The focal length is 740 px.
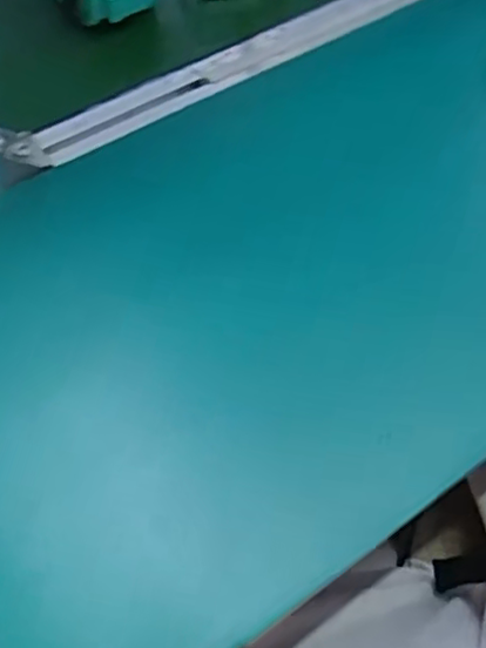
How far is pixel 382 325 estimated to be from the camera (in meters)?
0.70

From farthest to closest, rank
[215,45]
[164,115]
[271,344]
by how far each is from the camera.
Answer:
[271,344] → [215,45] → [164,115]

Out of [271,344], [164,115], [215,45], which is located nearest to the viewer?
[164,115]

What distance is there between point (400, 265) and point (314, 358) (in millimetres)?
122

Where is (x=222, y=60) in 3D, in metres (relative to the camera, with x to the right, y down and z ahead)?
(-0.015, -0.201, 0.554)

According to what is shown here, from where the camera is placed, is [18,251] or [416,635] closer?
[18,251]

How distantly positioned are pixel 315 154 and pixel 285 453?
297 millimetres

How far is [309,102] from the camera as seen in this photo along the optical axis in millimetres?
565

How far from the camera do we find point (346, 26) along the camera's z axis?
573 millimetres

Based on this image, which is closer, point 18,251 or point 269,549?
point 18,251

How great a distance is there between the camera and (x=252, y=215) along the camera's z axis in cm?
62.6

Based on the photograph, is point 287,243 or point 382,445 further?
point 382,445

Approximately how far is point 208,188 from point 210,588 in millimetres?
391

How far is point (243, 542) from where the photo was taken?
738 mm

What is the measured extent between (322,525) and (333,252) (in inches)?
10.84

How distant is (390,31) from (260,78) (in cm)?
11.8

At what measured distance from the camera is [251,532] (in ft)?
2.46

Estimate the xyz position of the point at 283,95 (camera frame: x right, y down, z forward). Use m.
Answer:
(0.031, -0.173, 0.556)

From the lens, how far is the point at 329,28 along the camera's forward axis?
0.57 m

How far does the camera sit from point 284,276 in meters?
0.67

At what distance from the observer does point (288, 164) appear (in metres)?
0.60

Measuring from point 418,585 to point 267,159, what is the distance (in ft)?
1.27

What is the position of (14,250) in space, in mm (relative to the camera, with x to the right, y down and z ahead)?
(-166, -53, 530)
